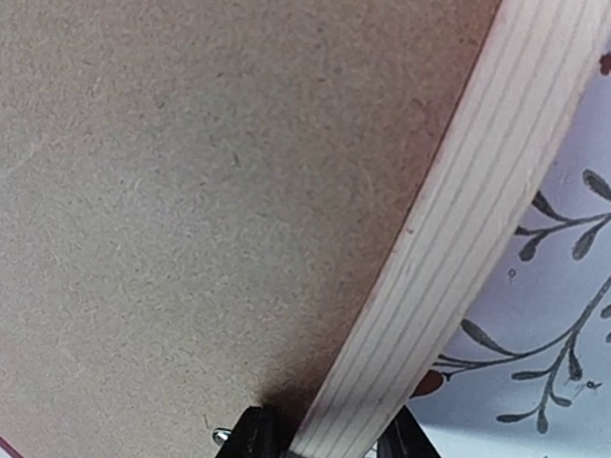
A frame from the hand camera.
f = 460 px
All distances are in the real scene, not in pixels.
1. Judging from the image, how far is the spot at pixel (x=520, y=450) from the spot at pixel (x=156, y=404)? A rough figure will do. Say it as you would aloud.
Nine centimetres.
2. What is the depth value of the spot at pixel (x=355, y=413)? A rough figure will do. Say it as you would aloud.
Eight centimetres.
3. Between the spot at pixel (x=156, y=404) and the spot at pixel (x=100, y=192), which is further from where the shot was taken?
The spot at pixel (x=156, y=404).
